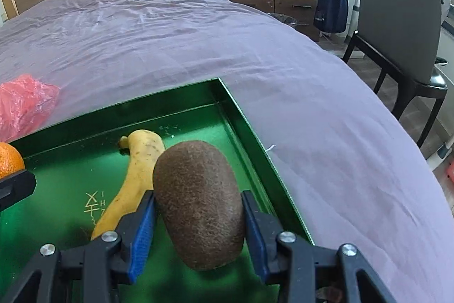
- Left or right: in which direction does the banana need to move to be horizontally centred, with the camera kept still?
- Right
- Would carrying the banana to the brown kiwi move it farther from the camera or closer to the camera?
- Closer
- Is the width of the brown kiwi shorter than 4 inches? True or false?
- True
